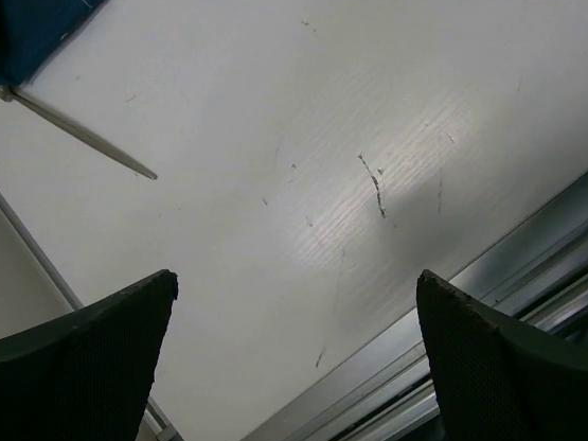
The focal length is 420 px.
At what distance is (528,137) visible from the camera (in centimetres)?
20.5

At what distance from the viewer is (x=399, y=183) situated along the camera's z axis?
23.6 centimetres

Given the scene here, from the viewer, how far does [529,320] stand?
0.21 m

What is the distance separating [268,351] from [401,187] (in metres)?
0.15

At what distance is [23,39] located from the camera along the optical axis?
336mm

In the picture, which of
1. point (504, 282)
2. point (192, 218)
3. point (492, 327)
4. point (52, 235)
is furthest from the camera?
point (52, 235)

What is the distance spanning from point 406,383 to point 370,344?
1.26 inches

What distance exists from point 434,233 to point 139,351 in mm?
168

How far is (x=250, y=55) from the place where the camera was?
10.34 inches

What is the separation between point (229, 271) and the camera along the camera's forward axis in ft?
0.96

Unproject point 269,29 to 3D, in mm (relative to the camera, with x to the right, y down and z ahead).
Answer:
(-15, -116, 255)

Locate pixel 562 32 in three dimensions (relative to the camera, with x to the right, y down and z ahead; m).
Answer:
(0.127, -0.089, 0.193)

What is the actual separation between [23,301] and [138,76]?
25.1cm

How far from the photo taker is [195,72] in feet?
0.92

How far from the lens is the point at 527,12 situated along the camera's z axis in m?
0.20

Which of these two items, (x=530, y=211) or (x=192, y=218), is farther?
(x=192, y=218)

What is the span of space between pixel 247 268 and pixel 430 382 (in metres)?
0.14

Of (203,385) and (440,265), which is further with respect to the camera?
(203,385)

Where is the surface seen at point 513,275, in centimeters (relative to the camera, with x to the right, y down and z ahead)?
(11.8, 2.9, 21.7)

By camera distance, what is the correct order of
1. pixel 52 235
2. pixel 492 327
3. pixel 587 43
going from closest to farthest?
pixel 492 327 → pixel 587 43 → pixel 52 235

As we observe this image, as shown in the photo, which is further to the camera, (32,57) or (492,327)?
(32,57)

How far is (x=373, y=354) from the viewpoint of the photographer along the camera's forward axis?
0.26m

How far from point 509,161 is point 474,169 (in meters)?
0.02
